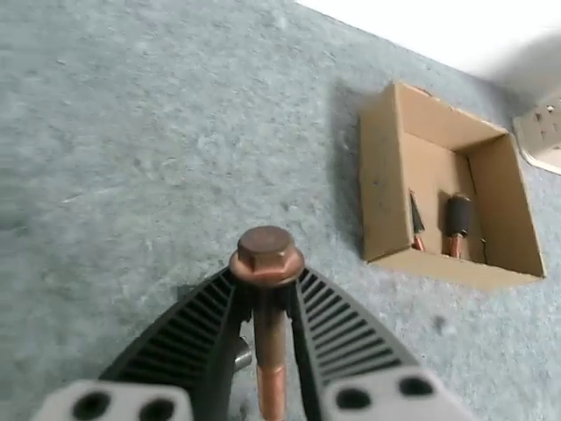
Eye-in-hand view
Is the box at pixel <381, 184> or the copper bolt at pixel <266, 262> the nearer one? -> The copper bolt is nearer.
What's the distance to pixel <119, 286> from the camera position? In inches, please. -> Pixel <119, 286> sits about 8.9 in away.
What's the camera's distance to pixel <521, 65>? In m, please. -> That's 0.504 m.
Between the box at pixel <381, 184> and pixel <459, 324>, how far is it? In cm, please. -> Around 13.9 cm.
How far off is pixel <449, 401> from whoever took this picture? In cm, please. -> Roughly 7.1 cm.
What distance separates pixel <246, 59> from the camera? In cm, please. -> Roughly 34.0 cm.
